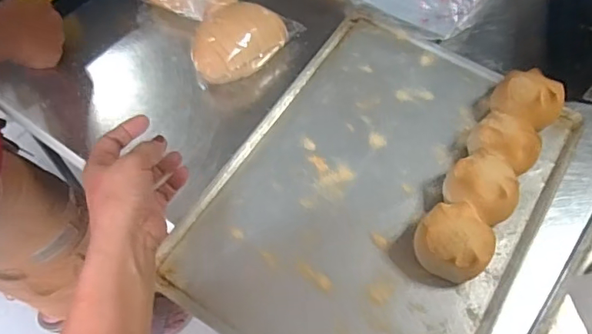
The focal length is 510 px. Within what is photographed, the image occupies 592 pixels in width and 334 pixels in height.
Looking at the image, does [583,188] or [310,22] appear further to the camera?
[310,22]

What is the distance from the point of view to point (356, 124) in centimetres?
62.6

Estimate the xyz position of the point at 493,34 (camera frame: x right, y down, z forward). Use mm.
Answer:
(260, -175, 679)

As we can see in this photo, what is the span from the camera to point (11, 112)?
0.629 metres

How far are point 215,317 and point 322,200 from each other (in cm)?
17.0

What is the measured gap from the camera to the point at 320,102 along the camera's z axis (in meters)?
0.638

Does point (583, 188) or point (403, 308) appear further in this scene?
point (583, 188)

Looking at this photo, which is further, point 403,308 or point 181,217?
point 181,217

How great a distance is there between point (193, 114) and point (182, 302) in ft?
0.765

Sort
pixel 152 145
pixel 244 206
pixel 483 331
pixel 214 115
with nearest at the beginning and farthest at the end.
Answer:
pixel 152 145 < pixel 483 331 < pixel 244 206 < pixel 214 115

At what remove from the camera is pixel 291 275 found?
54.5 centimetres

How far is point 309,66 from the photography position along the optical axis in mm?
662

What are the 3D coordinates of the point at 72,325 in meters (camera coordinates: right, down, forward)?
(-0.150, 0.107, 0.345)

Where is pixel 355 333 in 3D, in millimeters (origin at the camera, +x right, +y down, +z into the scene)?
(60, 167, 516)

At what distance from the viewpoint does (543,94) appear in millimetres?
585

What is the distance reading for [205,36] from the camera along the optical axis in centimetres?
62.0

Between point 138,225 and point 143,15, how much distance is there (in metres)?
0.436

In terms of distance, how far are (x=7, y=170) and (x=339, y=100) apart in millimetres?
413

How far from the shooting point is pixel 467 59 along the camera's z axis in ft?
2.182

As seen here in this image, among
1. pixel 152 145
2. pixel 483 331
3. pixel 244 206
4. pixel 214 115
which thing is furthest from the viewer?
pixel 214 115

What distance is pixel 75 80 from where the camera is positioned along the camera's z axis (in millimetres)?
657

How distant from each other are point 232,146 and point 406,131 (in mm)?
211

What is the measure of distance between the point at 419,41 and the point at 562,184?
249 mm
